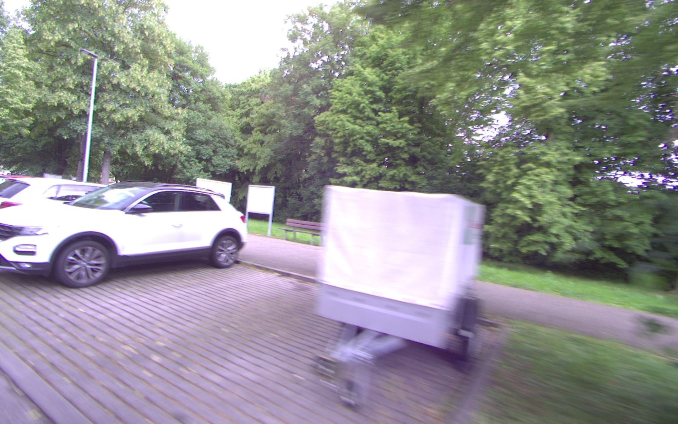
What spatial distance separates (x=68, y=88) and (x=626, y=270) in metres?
28.9

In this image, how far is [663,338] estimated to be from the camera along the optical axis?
496 cm

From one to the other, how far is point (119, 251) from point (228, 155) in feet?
87.5

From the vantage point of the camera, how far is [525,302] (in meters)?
6.44

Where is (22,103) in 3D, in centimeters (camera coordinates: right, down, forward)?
(-1482, -489, 1658)

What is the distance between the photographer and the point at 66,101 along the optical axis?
1978 centimetres

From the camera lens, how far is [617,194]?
1222cm

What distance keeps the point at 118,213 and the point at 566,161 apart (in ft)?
46.3

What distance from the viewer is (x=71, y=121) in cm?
2312

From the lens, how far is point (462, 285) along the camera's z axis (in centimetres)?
339

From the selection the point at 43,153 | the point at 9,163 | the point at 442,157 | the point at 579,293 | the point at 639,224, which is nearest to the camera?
the point at 579,293

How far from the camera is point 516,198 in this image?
1206cm

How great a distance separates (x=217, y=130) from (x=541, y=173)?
2598 centimetres

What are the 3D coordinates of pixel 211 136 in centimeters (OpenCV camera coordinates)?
(-1117, -632, 3091)

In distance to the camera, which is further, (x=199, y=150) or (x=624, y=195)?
(x=199, y=150)

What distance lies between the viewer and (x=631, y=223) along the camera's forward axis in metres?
11.2

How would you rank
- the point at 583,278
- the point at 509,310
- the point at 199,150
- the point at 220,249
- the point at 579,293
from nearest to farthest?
the point at 509,310 → the point at 220,249 → the point at 579,293 → the point at 583,278 → the point at 199,150

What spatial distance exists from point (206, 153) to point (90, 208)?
25.7m

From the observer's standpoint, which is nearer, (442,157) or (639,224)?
(639,224)

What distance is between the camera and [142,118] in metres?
24.8

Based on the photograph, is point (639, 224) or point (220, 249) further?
point (639, 224)

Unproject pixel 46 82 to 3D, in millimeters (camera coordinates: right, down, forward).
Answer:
(-16390, -6949, 19899)

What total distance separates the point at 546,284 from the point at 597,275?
7993 millimetres
